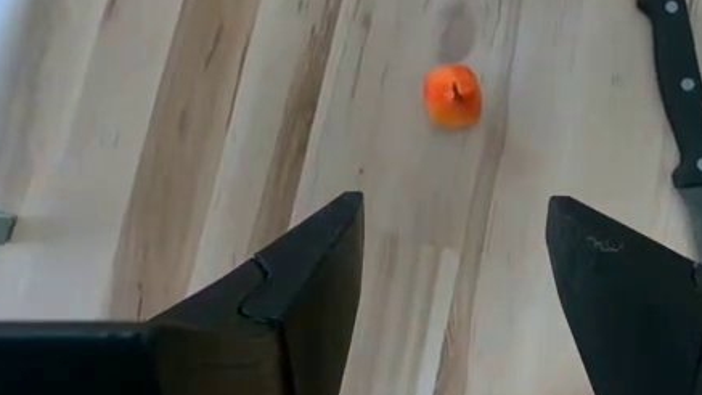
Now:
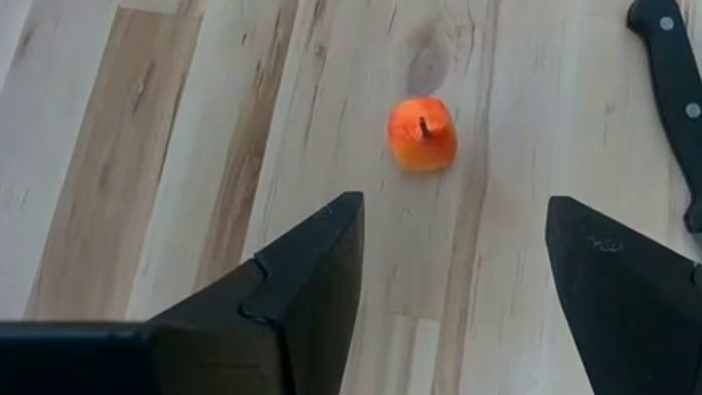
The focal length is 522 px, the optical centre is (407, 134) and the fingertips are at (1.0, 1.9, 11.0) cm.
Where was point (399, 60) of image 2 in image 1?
[434, 29]
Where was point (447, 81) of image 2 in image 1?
[475, 48]
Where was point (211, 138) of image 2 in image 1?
[271, 94]
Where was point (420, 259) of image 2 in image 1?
[445, 200]
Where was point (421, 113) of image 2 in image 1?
[453, 78]
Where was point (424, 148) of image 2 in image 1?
[454, 108]
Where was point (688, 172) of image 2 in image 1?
[678, 137]
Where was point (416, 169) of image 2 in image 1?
[446, 126]
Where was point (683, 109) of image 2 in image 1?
[679, 83]
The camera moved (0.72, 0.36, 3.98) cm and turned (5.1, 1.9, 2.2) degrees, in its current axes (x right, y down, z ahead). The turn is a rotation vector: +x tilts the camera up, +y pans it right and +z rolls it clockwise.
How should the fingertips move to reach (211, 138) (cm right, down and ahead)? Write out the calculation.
Same point in image 1: (271, 94)
Lens distortion: small
Without the rotation = (271, 94) rotated by (-5.1, -1.9, -2.2) degrees = (252, 146)
Shift in x = 252 - 211 = 41 px
Pixels from centre = 252 - 407 = -155 px
Depth = (focal length · move right - pixels from centre · move ahead) / shift = (522 · 0.72 - (-155) · 3.98) / 41 = (375.84 - (-616.9)) / 41 = 992.74 / 41 = 24.2 cm
Right of the camera = (x - centre x) · depth / focal length = (211 - 407) · 24.2 / 522 = -9.1 cm
Down from the camera = (y - centre y) · depth / focal length = (138 - 134) · 24.2 / 522 = 0.2 cm
Offset = (right, down, depth) - fingertips = (-9.1, 0.2, 24.2) - (1.0, 1.9, 11.0) = (-10.1, -1.7, 13.2) cm
Would the fingertips close on that exact spot? no
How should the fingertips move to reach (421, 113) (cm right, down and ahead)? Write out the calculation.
Same point in image 1: (453, 78)
Lens distortion: small
Without the rotation = (453, 78) rotated by (-5.1, -1.9, -2.2) degrees = (434, 123)
Shift in x = 434 - 421 = 13 px
Pixels from centre = 434 - 407 = 27 px
Depth = (focal length · move right - pixels from centre · move ahead) / shift = (522 · 0.72 - 27 · 3.98) / 13 = (375.84 - 107.46) / 13 = 268.38 / 13 = 20.6 cm
Right of the camera = (x - centre x) · depth / focal length = (421 - 407) · 20.6 / 522 = 0.6 cm
Down from the camera = (y - centre y) · depth / focal length = (113 - 134) · 20.6 / 522 = -0.8 cm
Offset = (right, down, depth) - fingertips = (0.6, -0.8, 20.6) - (1.0, 1.9, 11.0) = (-0.4, -2.7, 9.6) cm
Would the fingertips close on that exact spot? no
